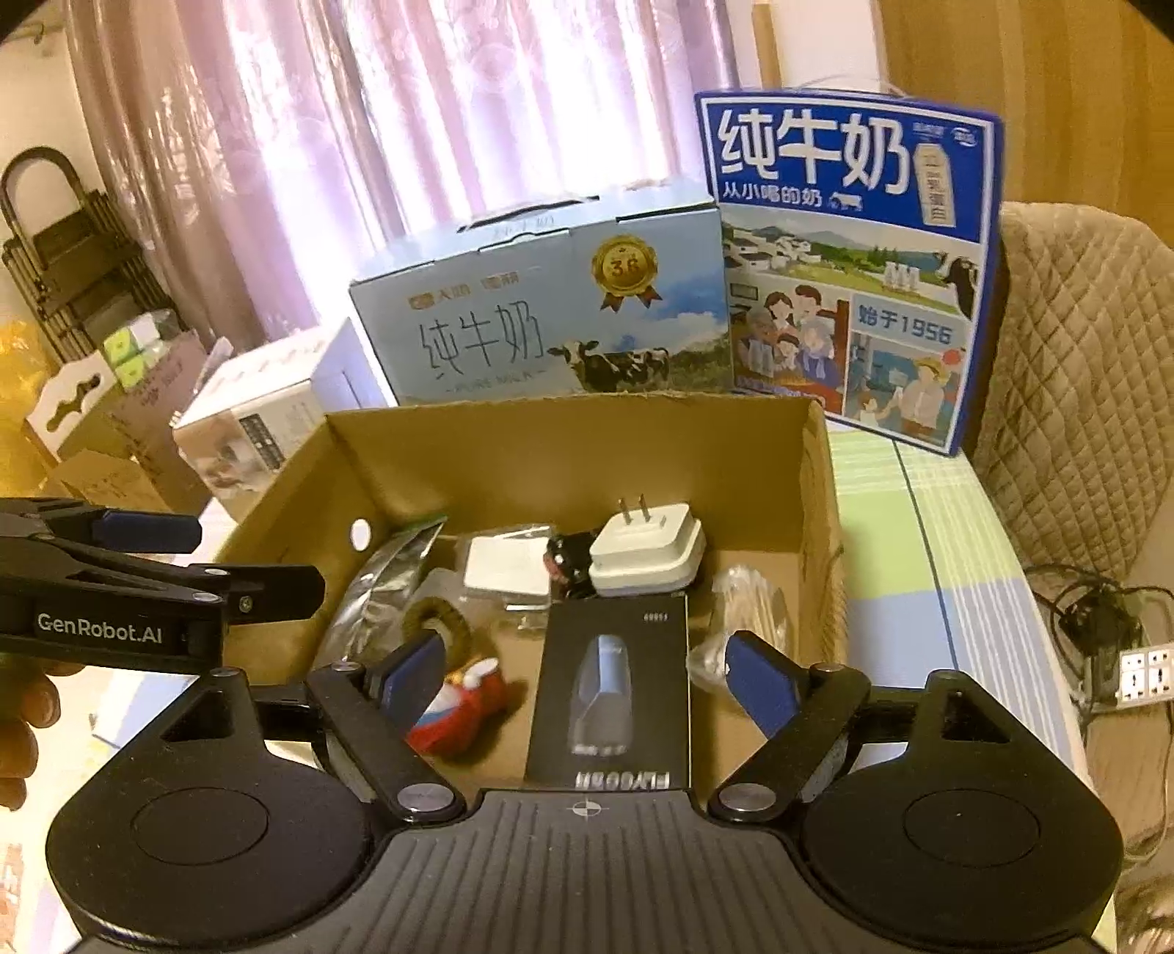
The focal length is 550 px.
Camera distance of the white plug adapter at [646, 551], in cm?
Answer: 30.6 centimetres, roughly.
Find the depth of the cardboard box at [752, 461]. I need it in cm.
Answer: Somewhere near 30.1 centimetres.
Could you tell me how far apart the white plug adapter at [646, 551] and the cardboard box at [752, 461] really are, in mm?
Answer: approx 79 millimetres
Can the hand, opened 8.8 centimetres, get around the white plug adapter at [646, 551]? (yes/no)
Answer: yes
